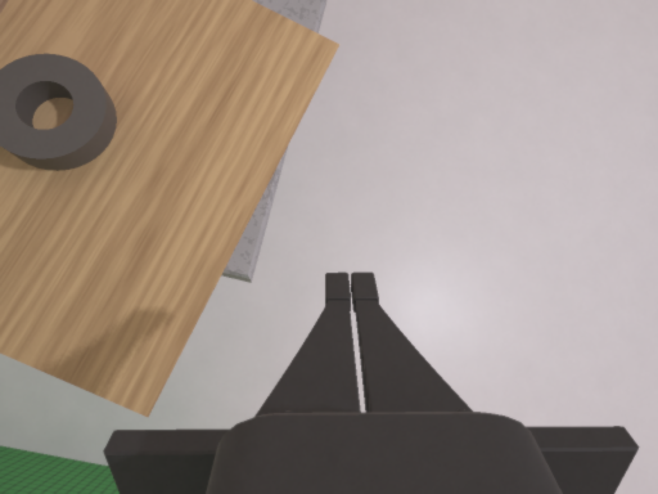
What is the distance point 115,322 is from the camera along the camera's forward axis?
0.25 m

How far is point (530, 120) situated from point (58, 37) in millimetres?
1113

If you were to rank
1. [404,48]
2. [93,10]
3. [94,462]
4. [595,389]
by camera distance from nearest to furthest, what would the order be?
[93,10] < [94,462] < [595,389] < [404,48]

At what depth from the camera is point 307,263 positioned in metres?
0.94

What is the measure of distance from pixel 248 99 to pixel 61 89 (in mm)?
116

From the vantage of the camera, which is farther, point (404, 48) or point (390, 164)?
point (404, 48)

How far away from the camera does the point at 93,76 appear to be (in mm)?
258

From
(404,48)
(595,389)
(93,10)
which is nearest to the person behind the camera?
(93,10)

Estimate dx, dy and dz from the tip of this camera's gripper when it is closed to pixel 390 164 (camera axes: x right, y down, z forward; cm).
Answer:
(14.2, -21.7, 85.7)

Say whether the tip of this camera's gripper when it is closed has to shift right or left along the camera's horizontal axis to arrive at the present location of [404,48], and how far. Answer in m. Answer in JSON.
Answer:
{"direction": "right", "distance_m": 0.190}

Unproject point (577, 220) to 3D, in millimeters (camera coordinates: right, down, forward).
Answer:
(641, -68, 1068)

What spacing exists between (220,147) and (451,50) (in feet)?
3.38

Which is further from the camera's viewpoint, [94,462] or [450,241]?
[450,241]

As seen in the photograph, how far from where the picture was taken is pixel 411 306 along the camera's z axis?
3.146ft

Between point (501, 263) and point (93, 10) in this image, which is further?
point (501, 263)

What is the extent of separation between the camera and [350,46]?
1.07 m

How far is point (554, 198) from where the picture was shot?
1070 millimetres

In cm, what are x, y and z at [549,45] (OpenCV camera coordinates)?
(61.8, -56.4, 116.2)

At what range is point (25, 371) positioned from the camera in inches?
32.16

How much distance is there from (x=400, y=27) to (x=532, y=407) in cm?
100.2

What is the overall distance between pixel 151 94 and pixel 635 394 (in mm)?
1212

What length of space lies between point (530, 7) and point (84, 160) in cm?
132.7

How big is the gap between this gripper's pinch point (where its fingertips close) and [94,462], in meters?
0.89

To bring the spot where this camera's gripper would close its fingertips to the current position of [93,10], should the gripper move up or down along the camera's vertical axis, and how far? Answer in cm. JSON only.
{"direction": "up", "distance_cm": 17.6}

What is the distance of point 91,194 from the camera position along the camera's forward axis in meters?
0.26

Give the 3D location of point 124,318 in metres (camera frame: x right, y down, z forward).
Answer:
(-0.124, 0.043, 0.252)

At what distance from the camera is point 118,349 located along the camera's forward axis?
0.813 ft
